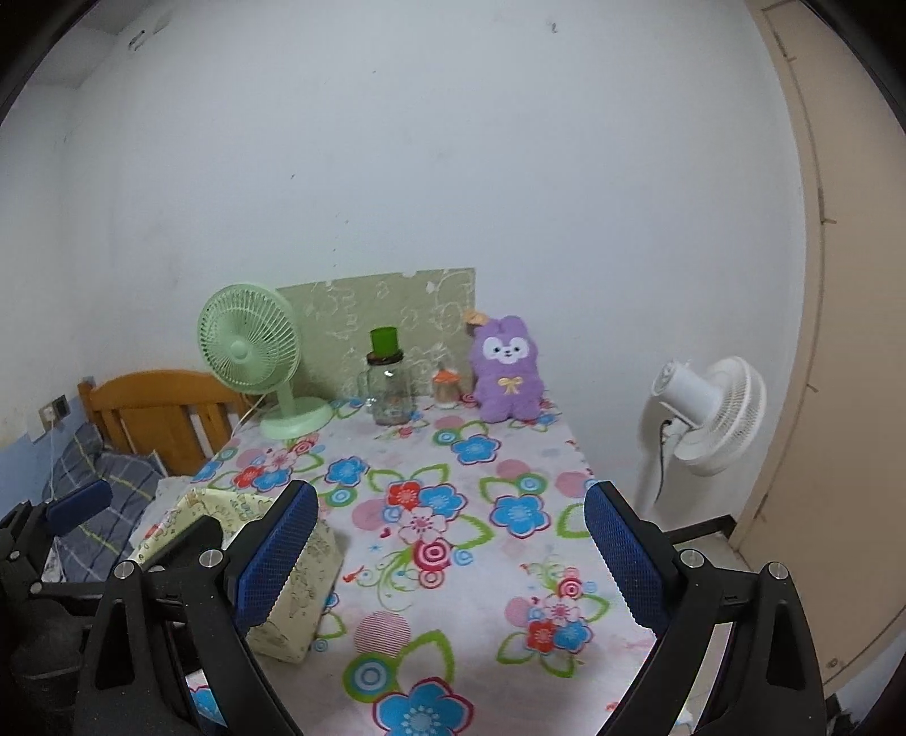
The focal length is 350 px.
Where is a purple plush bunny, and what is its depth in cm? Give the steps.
Location: (504, 354)
Opposite edges: (474, 373), (536, 366)
Size in pixels = √((536 − 474)² + (373 − 366)²) = 62 px
Real size ≈ 12.3 cm
Depth = focal length × real size ÷ size in pixels = 350 × 12.3 ÷ 62 = 69.4 cm
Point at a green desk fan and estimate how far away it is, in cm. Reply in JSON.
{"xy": [249, 341], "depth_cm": 52.7}
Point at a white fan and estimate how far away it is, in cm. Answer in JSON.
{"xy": [718, 407], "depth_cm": 59.0}
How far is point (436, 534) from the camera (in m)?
0.413
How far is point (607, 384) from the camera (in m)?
0.796
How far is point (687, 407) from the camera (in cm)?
62.4
